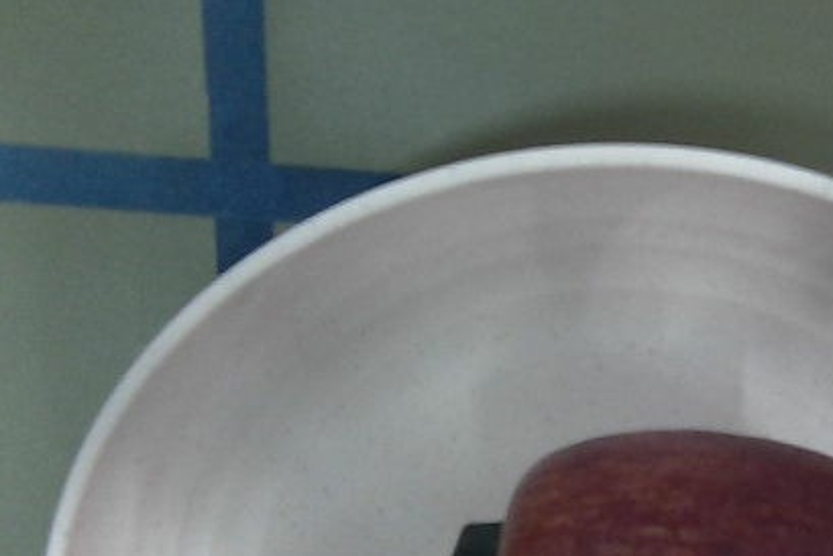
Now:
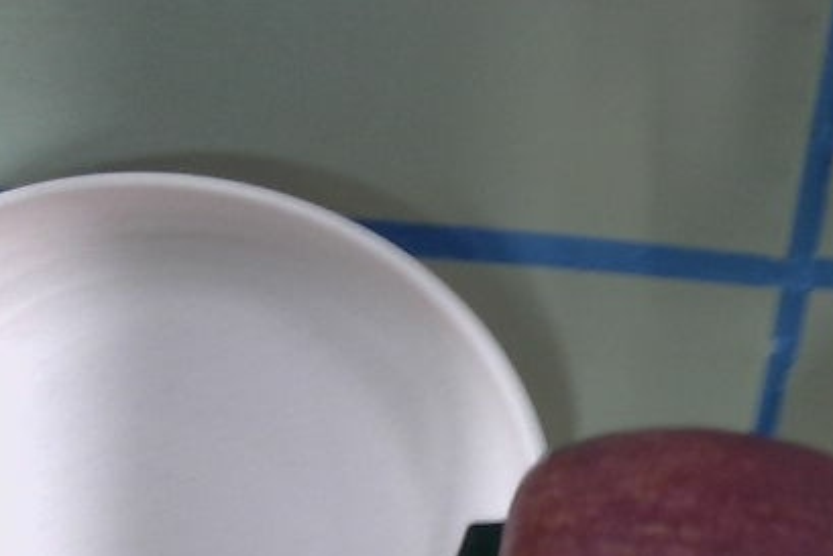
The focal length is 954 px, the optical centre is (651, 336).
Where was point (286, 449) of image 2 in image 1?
hidden
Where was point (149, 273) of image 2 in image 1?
[577, 302]
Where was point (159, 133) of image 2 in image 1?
[593, 83]
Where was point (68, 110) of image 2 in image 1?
[463, 53]
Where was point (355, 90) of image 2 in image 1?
out of view
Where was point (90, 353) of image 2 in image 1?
[488, 417]
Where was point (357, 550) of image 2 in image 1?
out of view
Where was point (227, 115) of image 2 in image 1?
[694, 49]
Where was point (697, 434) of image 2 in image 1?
moved
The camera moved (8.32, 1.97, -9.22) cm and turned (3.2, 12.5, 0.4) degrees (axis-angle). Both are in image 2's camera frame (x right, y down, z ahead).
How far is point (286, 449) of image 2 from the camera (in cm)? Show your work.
Match in image 1: hidden, so can't triangulate
Depth by eye ≈ 27.1 cm
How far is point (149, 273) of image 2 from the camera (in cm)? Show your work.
Match in image 1: (577, 302)
Lens distortion: small
Corrected for the turn = (577, 302) rotated by (-3.2, -12.5, -0.4) degrees = (360, 356)
Parallax in x = 360 − 149 = 211 px
Pixels from centre = 360 − 651 = -291 px
Depth = (focal length × move right − pixels from centre × move ahead) ÷ parallax = (954 × 8.32 − (-291) × (-9.22)) ÷ 211 = (7937.28 − 2683.02) ÷ 211 = 5254.26 ÷ 211 = 24.9 cm
